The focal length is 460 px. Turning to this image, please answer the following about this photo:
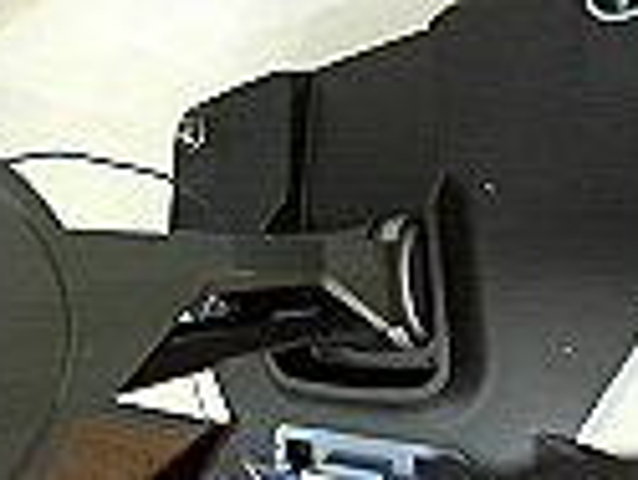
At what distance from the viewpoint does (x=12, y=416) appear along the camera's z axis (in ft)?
0.479

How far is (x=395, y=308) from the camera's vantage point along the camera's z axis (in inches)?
15.27

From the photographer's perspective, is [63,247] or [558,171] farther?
[558,171]

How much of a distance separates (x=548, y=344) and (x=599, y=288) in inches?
2.45

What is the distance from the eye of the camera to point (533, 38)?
434mm

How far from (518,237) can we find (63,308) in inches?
14.70

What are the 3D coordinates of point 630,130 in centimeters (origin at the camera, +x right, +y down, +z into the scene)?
(26.1, -9.2, 38.8)

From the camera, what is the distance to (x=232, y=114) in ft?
2.152

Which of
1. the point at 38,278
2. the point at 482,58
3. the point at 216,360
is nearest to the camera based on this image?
the point at 38,278

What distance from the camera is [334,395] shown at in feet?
1.533

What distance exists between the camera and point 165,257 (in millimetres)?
219

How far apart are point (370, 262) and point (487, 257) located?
123 mm

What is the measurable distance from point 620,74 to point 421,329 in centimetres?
27.8

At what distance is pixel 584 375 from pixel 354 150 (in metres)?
0.345

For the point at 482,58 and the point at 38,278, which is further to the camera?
the point at 482,58

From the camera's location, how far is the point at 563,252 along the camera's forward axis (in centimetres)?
39.9

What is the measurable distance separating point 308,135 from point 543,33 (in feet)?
0.964

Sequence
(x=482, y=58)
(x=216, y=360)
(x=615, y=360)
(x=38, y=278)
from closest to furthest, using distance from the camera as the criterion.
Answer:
1. (x=38, y=278)
2. (x=216, y=360)
3. (x=615, y=360)
4. (x=482, y=58)

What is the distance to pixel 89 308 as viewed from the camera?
0.597 ft

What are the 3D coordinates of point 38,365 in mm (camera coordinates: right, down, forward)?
(-91, 41, 149)

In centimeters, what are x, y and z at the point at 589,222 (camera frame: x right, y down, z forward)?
(23.0, -1.5, 39.4)

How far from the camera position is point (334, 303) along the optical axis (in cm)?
38.4
